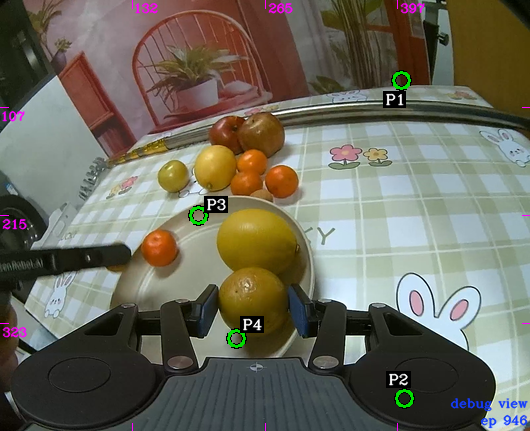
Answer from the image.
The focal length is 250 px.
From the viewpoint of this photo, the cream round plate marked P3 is 27.3 centimetres away.
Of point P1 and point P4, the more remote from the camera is point P1.
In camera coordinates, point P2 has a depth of 3.9 centimetres.
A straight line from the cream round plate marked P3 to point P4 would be 15.1 centimetres long.
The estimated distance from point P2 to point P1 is 77.3 centimetres.
